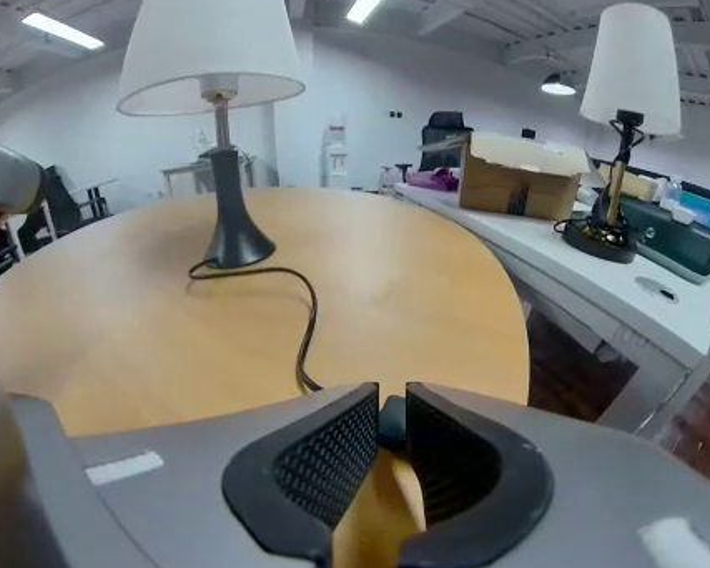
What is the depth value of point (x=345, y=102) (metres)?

3.18 m

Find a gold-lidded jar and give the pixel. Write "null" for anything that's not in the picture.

null

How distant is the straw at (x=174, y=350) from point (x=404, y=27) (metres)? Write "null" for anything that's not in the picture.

null

